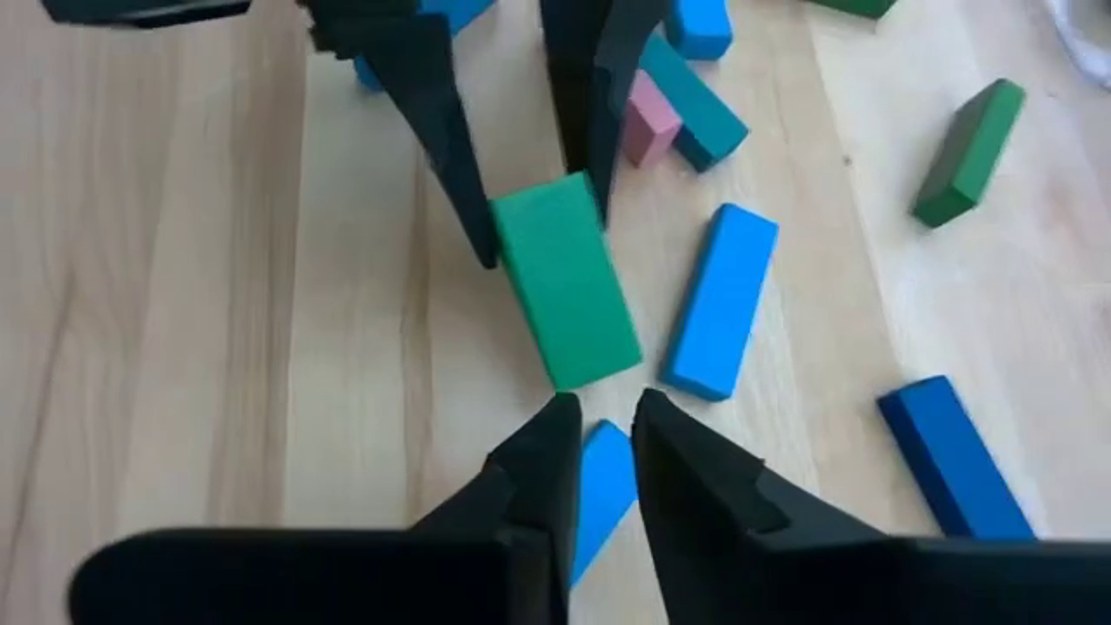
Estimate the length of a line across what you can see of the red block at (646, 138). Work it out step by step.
Actual size: about 2.8 cm
Endpoints: (639, 165), (660, 93)
Size in pixels = sqrt((660 - 639)^2 + (165 - 93)^2) = 75 px
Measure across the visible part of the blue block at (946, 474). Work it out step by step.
Actual size: about 2.8 cm
Endpoints: (920, 489), (989, 452)
Size in pixels = sqrt((989 - 920)^2 + (489 - 452)^2) = 78 px
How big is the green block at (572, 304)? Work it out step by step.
Actual size: about 5.9 cm
Endpoints: (536, 188), (597, 380)
Size in pixels = sqrt((597 - 536)^2 + (380 - 188)^2) = 201 px
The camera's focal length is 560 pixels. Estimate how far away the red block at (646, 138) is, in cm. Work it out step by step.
Distance from the camera = focal length * actual size / size in pixels = 560 * 2.8 / 75 = 20.9 cm
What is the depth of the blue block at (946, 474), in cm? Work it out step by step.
Distance from the camera = focal length * actual size / size in pixels = 560 * 2.8 / 78 = 20.1 cm
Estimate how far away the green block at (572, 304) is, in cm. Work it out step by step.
Distance from the camera = focal length * actual size / size in pixels = 560 * 5.9 / 201 = 16.4 cm
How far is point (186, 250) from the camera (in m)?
0.20
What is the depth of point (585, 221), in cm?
16.4
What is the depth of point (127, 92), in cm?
21.2
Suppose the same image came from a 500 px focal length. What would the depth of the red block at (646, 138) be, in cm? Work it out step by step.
Distance from the camera = focal length * actual size / size in pixels = 500 * 2.8 / 75 = 18.7 cm
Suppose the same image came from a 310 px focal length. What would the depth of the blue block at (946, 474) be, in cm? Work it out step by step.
Distance from the camera = focal length * actual size / size in pixels = 310 * 2.8 / 78 = 11.1 cm
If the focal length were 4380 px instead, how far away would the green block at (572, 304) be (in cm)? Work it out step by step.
Distance from the camera = focal length * actual size / size in pixels = 4380 * 5.9 / 201 = 128.6 cm
